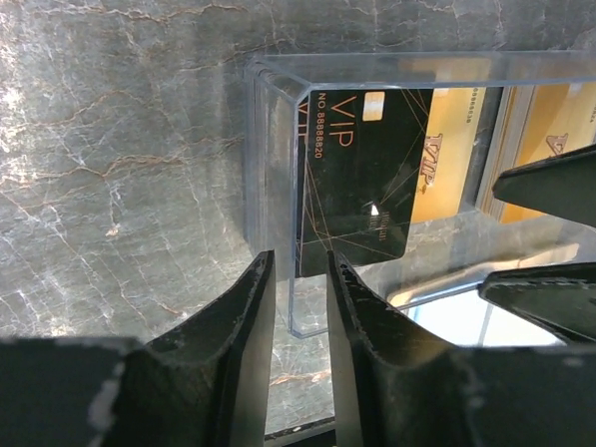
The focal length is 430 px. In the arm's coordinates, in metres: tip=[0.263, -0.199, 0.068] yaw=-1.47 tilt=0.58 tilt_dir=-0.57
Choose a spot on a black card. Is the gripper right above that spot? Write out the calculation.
Black card: at (365, 130)
Going straight down, the gripper lands at: (252, 197)
Gap right in the picture ≈ 0.038 m
Gap up in the picture ≈ 0.036 m
Picture right, in the arm's axes = (cos(yaw), sin(yaw)) = (cos(-1.47), sin(-1.47)) = (0.101, -0.995)
Picture up, in the arm's axes = (-sin(yaw), cos(yaw)) = (0.995, 0.101)
Move = gap right × picture right + gap up × picture up = 0.038 × (0.101, -0.995) + 0.036 × (0.995, 0.101) = (0.040, -0.034) m
Target = tip + move = (0.263, -0.199) + (0.040, -0.034) = (0.303, -0.233) m
Distance to move = √(0.040² + (-0.034)²) = 0.052 m
Lined up (within 0.02 m)? 0.052 ≥ 0.02, so no
